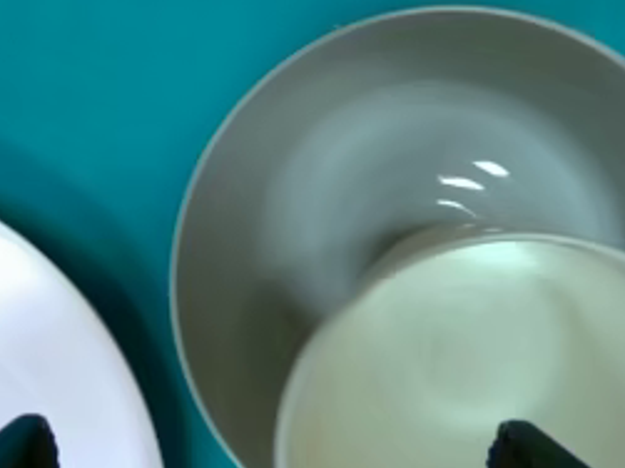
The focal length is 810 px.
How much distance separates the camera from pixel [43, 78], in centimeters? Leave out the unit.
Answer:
23
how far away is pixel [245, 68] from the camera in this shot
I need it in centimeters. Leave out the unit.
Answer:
22
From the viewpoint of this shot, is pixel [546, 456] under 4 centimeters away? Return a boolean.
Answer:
False
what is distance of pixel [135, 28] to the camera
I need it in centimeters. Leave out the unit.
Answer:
23
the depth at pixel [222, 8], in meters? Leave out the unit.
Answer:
0.22
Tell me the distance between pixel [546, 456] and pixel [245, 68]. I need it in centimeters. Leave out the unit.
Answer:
16
